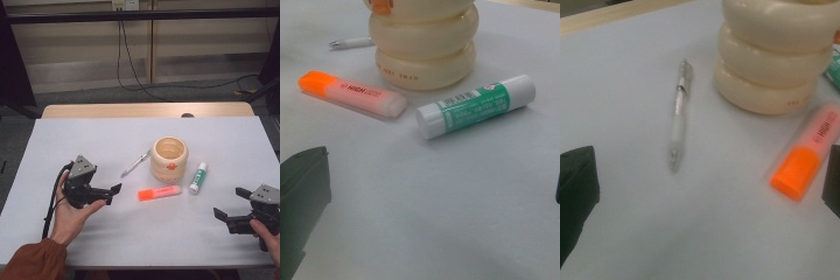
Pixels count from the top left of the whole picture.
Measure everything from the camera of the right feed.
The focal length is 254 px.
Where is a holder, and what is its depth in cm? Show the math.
Pixel: (774, 53)
Edges: (719, 57), (831, 57)
Apparent size = 831 - 719 = 112 px
True size ≈ 9.2 cm
Distance from the camera = focal length * true size / apparent size = 254 * 9.2 / 112 = 20.9 cm
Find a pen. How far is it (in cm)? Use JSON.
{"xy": [680, 110], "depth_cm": 23.6}
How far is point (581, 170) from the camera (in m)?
0.078
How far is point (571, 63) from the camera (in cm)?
28.3
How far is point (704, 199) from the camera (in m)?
0.180
